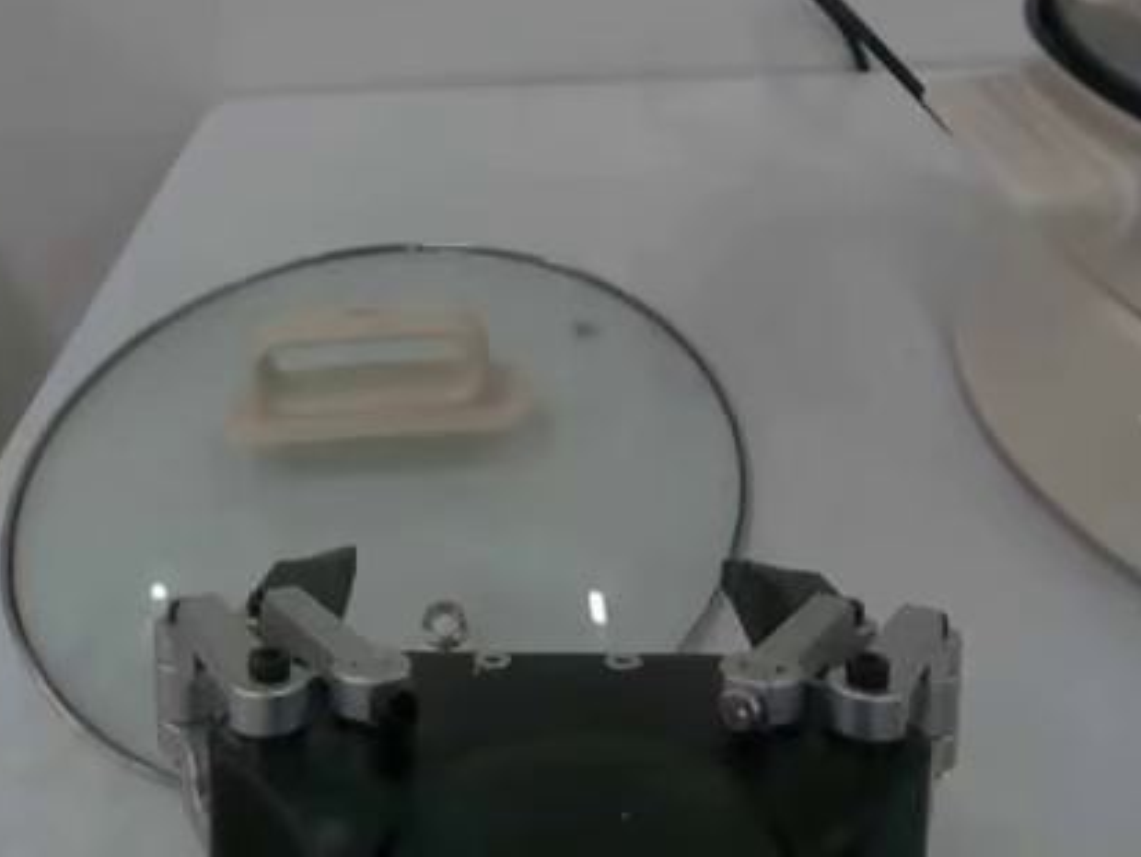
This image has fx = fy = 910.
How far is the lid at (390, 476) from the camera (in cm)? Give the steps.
True size ≈ 28.4 cm
Opposite edges: (5, 568), (725, 398)
Size in pixels = √((725 − 5)² + (568 − 398)²) = 740 px
Depth = focal length × true size / size in pixels = 910 × 28.4 / 740 = 34.9 cm
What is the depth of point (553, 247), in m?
0.473
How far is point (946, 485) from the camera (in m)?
0.347
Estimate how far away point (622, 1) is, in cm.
58.9
